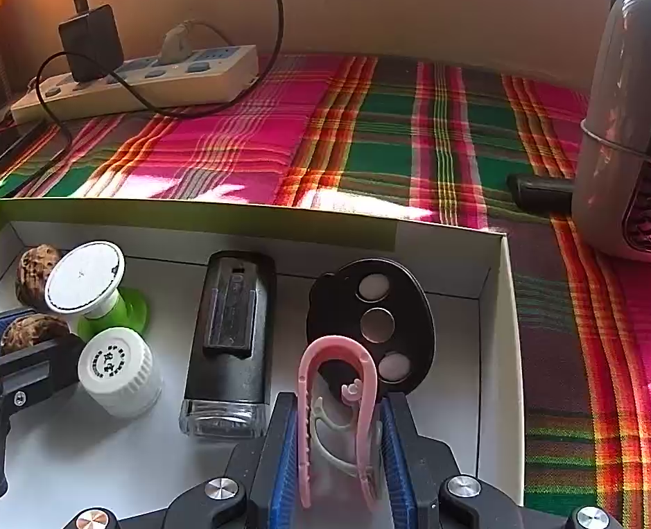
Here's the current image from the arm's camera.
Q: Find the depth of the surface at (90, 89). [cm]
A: The surface at (90, 89) sits about 31.0 centimetres away.
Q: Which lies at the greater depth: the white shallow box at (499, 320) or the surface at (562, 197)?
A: The surface at (562, 197) is the farther one.
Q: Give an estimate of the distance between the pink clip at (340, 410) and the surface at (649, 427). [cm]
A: roughly 11.8 centimetres
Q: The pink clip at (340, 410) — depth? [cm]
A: Around 11.2 centimetres.
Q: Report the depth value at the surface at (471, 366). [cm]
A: The camera is 13.9 centimetres from the surface at (471, 366).
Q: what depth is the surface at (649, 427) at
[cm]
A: Close to 11.6 centimetres.
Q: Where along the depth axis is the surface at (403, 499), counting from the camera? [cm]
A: It's about 7.2 centimetres away.
